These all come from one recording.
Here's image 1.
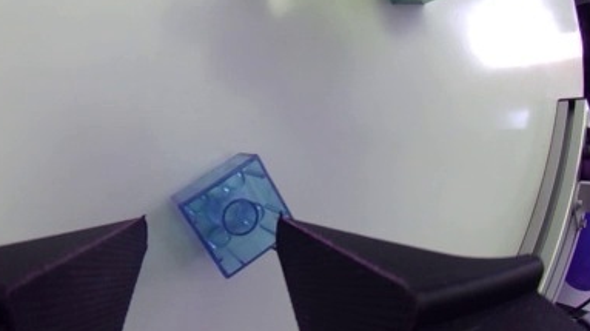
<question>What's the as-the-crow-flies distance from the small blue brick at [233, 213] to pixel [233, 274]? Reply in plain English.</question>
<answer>They're about 25 millimeters apart.</answer>
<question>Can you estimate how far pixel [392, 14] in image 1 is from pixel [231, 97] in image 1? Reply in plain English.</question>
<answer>roughly 103 millimeters</answer>
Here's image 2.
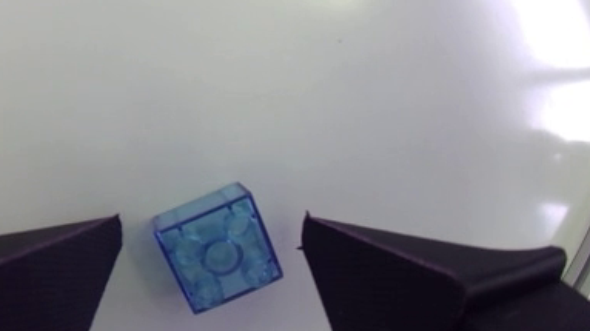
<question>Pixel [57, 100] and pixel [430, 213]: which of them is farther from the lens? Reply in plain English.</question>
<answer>Pixel [430, 213] is further.</answer>
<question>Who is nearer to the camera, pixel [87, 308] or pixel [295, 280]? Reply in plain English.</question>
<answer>Pixel [87, 308] sits closer.</answer>
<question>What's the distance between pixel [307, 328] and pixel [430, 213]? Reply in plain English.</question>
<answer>About 74 millimeters, straight-line.</answer>
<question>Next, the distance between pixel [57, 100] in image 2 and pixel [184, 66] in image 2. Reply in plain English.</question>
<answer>It's about 45 millimeters.</answer>
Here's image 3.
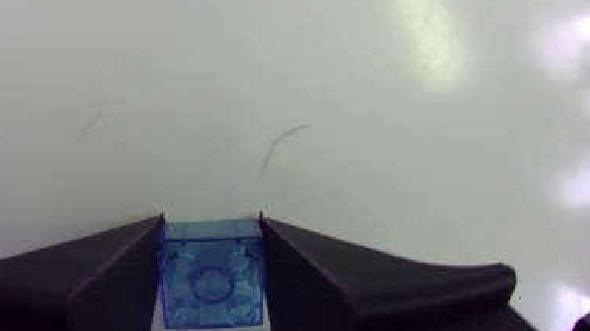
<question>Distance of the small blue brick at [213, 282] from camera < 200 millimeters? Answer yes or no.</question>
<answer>yes</answer>
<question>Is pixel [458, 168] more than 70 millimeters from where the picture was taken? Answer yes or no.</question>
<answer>yes</answer>
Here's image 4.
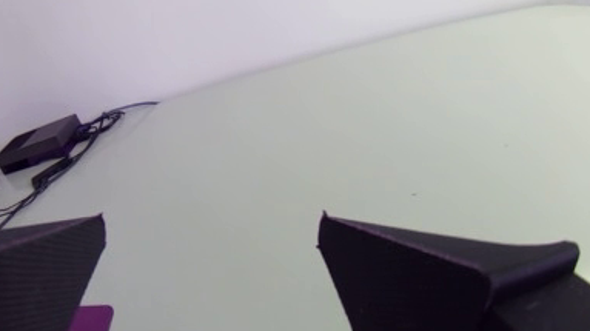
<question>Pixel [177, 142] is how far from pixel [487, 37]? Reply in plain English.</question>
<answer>I'd say 663 millimeters.</answer>
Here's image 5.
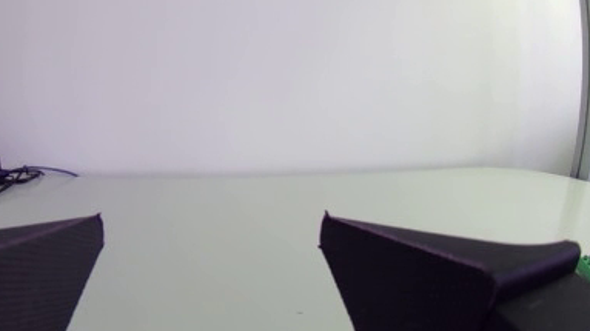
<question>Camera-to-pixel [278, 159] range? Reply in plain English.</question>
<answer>Depth: 820 millimeters.</answer>
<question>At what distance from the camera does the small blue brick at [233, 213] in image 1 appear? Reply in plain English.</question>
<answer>Roughly 131 millimeters.</answer>
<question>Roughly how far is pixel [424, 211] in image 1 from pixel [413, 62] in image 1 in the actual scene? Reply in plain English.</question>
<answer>Looks like 82 millimeters.</answer>
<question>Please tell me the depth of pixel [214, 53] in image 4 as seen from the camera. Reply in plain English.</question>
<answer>Approximately 734 millimeters.</answer>
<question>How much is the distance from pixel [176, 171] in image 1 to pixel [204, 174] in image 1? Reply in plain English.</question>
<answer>About 11 millimeters, straight-line.</answer>
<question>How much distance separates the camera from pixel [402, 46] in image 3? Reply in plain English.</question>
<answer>123 millimeters from the camera.</answer>
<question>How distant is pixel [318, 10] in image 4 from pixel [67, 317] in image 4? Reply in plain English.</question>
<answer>Just about 745 millimeters.</answer>
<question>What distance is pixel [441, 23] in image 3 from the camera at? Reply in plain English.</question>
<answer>It's about 126 millimeters away.</answer>
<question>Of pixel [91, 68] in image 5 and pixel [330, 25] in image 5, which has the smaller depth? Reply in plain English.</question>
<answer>Pretty sure it's pixel [91, 68] in image 5.</answer>
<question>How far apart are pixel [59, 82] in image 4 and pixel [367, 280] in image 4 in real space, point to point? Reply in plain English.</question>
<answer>Around 895 millimeters, point to point.</answer>
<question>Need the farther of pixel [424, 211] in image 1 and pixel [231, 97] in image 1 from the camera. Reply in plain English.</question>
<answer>Pixel [424, 211] in image 1 is the more distant one.</answer>
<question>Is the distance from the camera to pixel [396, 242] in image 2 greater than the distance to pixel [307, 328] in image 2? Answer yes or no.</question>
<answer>no</answer>
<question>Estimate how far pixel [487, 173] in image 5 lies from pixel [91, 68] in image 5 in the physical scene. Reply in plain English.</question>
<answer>Roughly 1052 millimeters in a straight line.</answer>
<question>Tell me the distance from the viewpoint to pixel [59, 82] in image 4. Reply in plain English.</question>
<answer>It's about 710 millimeters away.</answer>
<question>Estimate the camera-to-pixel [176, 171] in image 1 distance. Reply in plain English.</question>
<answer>The depth is 125 millimeters.</answer>
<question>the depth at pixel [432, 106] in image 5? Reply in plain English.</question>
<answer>Somewhere near 888 millimeters.</answer>
